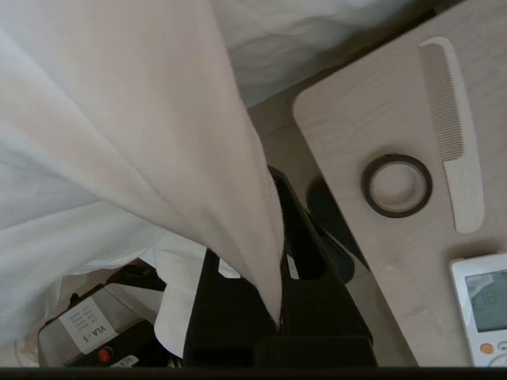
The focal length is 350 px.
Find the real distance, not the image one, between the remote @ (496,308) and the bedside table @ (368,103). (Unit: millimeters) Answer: They're about 235 mm apart.
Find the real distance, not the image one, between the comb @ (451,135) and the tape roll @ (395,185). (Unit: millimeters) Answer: They're about 66 mm apart.
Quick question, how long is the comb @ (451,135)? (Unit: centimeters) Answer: Roughly 18.1 cm.
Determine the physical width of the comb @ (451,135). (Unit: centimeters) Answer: 3.3 cm
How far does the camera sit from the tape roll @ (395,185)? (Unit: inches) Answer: The camera is 12.8 in from the tape roll @ (395,185).
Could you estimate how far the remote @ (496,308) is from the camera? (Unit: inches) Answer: The camera is 13.1 in from the remote @ (496,308).
